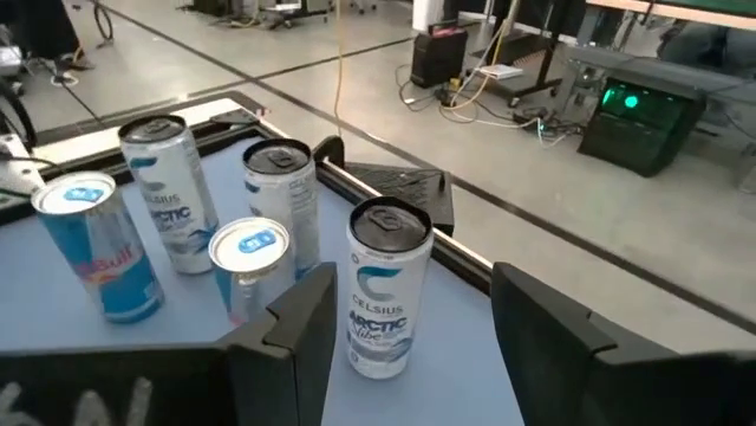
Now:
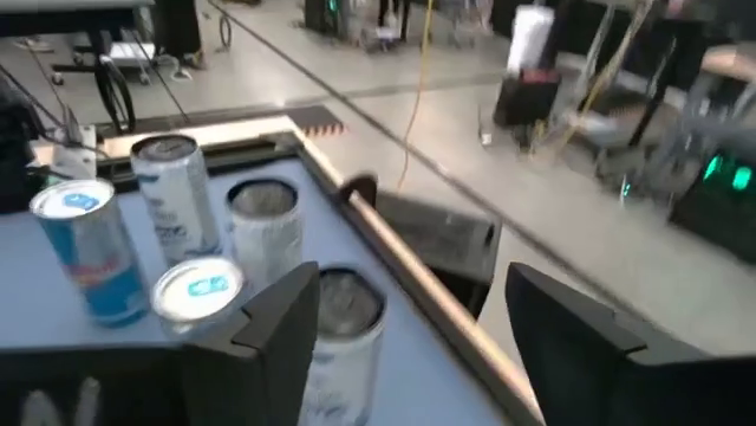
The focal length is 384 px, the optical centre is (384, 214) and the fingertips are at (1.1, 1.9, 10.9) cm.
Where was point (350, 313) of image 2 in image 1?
[401, 233]
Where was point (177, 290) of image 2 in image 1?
[229, 248]
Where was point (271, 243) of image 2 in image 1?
[295, 199]
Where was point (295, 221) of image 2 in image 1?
[310, 177]
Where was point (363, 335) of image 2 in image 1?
[416, 250]
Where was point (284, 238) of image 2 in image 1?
[304, 194]
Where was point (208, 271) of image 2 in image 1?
[252, 229]
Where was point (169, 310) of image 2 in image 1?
[231, 267]
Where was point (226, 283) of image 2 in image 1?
[273, 237]
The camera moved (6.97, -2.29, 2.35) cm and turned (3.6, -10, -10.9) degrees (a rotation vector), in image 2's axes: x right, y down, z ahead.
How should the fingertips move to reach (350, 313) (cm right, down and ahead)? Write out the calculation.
Match in image 1: (401, 233)
Lens distortion: small
With the camera's turn undone = (401, 233) rotated by (-3.6, 10, 10.9) degrees = (463, 267)
Disparity in x = 463 − 350 = 113 px
Pixels from centre = 463 − 384 = 79 px
Depth = (focal length × move right − pixels from centre × move ahead) ÷ disparity = (384 × 6.97 − 79 × 2.35) ÷ 113 = (2676.48 − 185.65) ÷ 113 = 2490.83 ÷ 113 = 22.0 cm
Right of the camera = (x − centre x) × depth ÷ focal length = (350 − 384) × 22.0 ÷ 384 = -1.9 cm
Down from the camera = (y − centre y) × depth ÷ focal length = (313 − 214) × 22.0 ÷ 384 = 5.7 cm
From the fingertips = (right, down, depth) − fingertips = (-1.9, 5.7, 22.0) − (1.1, 1.9, 10.9) = (-3.0, 3.8, 11.1) cm
If I closed now, would that point be between the fingertips? no
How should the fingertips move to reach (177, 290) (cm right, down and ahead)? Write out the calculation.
Match in image 1: (229, 248)
Lens distortion: small
With the camera's turn undone = (229, 248) rotated by (-3.6, 10, 10.9) degrees = (296, 248)
Disparity in x = 296 − 177 = 119 px
Pixels from centre = 296 − 384 = -88 px
Depth = (focal length × move right − pixels from centre × move ahead) ÷ disparity = (384 × 6.97 − (-88) × 2.35) ÷ 119 = (2676.48 − (-206.8)) ÷ 119 = 2883.28 ÷ 119 = 24.2 cm
Right of the camera = (x − centre x) × depth ÷ focal length = (177 − 384) × 24.2 ÷ 384 = -13.0 cm
Down from the camera = (y − centre y) × depth ÷ focal length = (290 − 214) × 24.2 ÷ 384 = 4.8 cm
From the fingertips = (right, down, depth) − fingertips = (-13.0, 4.8, 24.2) − (1.1, 1.9, 10.9) = (-14.1, 2.9, 13.3) cm
If I closed now, would that point be between the fingertips? no
